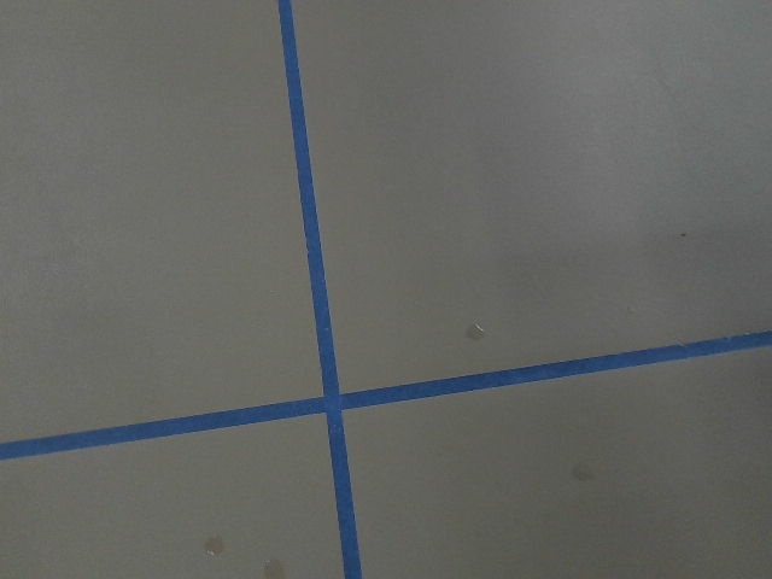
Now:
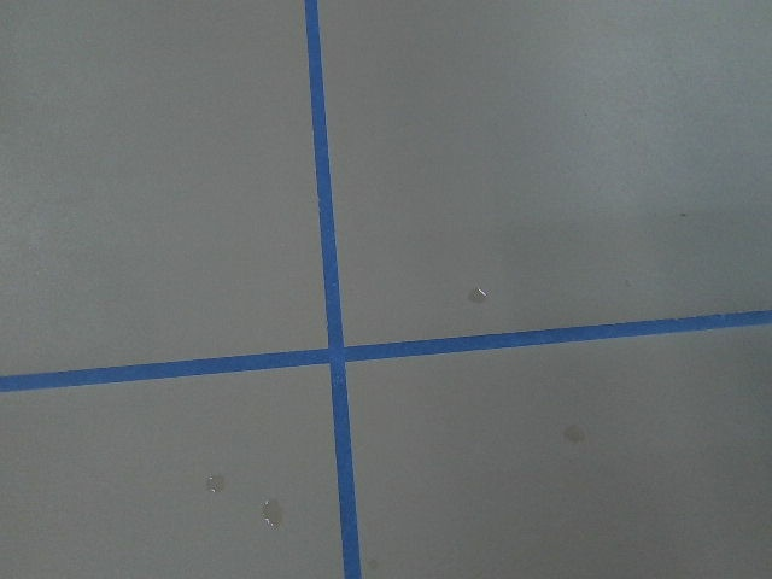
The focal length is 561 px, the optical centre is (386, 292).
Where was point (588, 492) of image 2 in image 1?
[600, 533]
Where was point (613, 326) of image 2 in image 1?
[617, 356]
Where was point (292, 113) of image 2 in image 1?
[274, 152]
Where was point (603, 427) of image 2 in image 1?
[612, 463]
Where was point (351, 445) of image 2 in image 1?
[352, 498]
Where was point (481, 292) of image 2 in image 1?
[479, 328]
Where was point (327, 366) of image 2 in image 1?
[323, 415]
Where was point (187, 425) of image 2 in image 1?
[182, 486]
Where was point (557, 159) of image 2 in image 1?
[550, 184]
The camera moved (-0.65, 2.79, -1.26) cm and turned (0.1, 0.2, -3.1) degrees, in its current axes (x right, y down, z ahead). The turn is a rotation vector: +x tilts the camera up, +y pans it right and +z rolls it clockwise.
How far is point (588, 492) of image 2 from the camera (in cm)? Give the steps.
In image 1: (600, 533)
Lens distortion: small
Without the rotation = (600, 533) rotated by (-0.1, -0.2, 3.1) degrees = (585, 545)
Disparity in y = 545 − 492 = 53 px
Pixels from centre = 545 − 292 = 253 px
Depth = (focal length × move down − pixels from centre × move ahead) / disparity = (561 × 2.79 − 253 × (-1.26)) / 53 = (1565.19 − (-318.78)) / 53 = 1883.97 / 53 = 35.5 cm
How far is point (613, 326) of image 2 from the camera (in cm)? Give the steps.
In image 1: (617, 356)
Lens distortion: small
Without the rotation = (617, 356) rotated by (-0.1, -0.2, 3.1) degrees = (611, 369)
Disparity in y = 369 − 326 = 43 px
Pixels from centre = 369 − 292 = 77 px
Depth = (focal length × move down − pixels from centre × move ahead) / disparity = (561 × 2.79 − 77 × (-1.26)) / 43 = (1565.19 − (-97.02)) / 43 = 1662.21 / 43 = 38.7 cm
